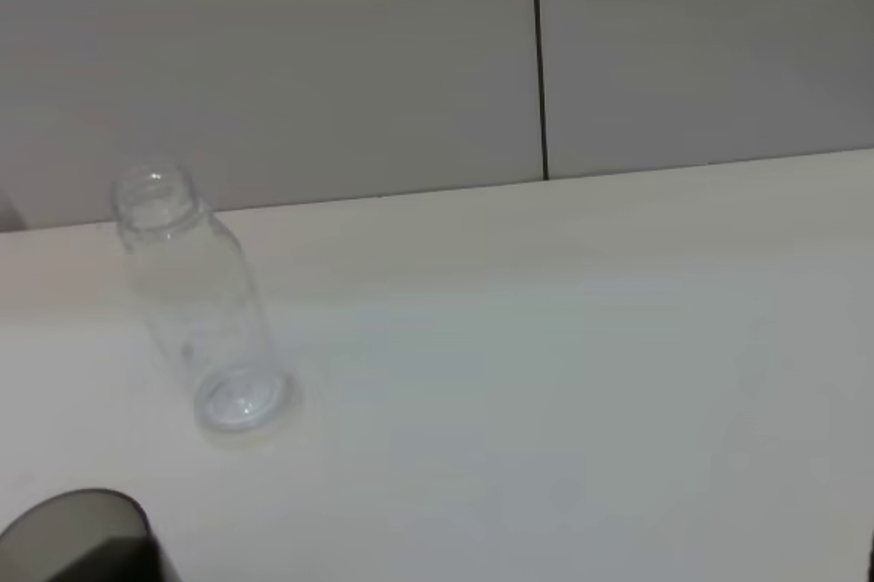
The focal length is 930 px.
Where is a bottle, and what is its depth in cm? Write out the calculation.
Location: (200, 320)
Endpoints: (145, 318), (252, 277)
Apparent span = sqrt((252 - 145)**2 + (318 - 277)**2) = 115 px
Real span ~ 6.1 cm
Depth = focal length * real span / apparent span = 930 * 6.1 / 115 = 49.3 cm
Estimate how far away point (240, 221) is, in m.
0.70
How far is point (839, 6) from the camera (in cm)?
64.0
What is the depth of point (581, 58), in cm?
66.2
